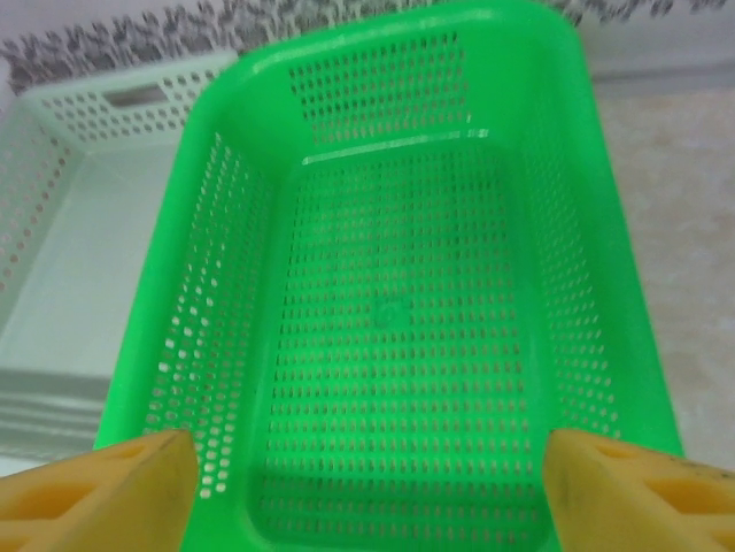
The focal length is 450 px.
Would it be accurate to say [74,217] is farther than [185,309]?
Yes

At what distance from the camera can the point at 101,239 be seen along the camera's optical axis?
0.435 m

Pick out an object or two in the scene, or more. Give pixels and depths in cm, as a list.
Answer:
- bright green basket (402, 323): 31.2 cm

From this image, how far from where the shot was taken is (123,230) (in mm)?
432

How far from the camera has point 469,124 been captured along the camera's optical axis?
35.2cm

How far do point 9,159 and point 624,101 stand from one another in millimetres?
571

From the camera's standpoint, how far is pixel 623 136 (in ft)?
1.096

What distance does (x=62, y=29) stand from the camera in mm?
430

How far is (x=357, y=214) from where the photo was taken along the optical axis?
14.27 inches

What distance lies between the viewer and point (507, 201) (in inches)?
12.94

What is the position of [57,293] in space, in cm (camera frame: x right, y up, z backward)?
(-29.0, -1.2, -41.9)

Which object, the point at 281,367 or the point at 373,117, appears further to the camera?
the point at 373,117

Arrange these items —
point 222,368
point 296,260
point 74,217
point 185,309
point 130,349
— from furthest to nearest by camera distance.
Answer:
point 74,217 → point 296,260 → point 222,368 → point 185,309 → point 130,349

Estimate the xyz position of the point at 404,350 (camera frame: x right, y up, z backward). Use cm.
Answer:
(2.5, -4.6, -30.5)

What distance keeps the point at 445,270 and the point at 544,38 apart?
0.518ft

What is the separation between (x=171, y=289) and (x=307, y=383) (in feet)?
0.359

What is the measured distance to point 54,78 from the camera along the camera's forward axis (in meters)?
0.491

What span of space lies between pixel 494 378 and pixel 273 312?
167mm
